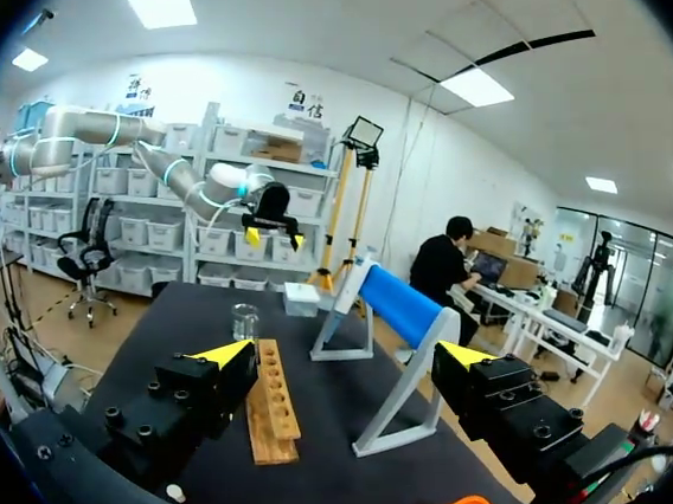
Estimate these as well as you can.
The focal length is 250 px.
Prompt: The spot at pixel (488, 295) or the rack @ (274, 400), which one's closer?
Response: the rack @ (274, 400)

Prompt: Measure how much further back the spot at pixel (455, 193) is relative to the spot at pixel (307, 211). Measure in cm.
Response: about 98 cm

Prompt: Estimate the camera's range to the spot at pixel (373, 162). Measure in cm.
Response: about 207 cm

